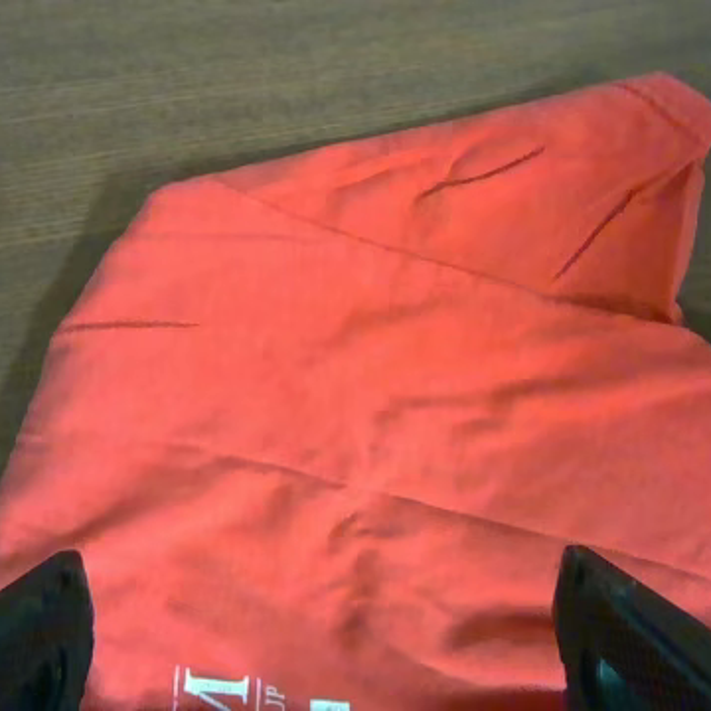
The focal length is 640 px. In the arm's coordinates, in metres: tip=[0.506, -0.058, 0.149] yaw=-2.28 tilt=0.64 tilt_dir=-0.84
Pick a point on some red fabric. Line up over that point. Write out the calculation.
Red fabric: pixel (386, 392)
Going straight down, the gripper lands at: (287, 514)
Offset right in the picture ~ 0.038 m
Offset up in the picture ~ 0.048 m
Picture right, in the arm's axes = (cos(yaw), sin(yaw)) = (cos(-2.28), sin(-2.28)) = (-0.651, -0.759)
Picture up, in the arm's axes = (-sin(yaw), cos(yaw)) = (0.759, -0.651)
Move = offset right * picture right + offset up * picture up = 0.038 * (-0.651, -0.759) + 0.048 * (0.759, -0.651) = (0.012, -0.060) m
Target = tip + move = (0.506, -0.058) + (0.012, -0.060) = (0.518, -0.118) m
Distance to move = sqrt(0.012**2 + (-0.060)**2) = 0.061 m
Lined up before moving (within 0.02 m)? 0.061 >= 0.02, so no
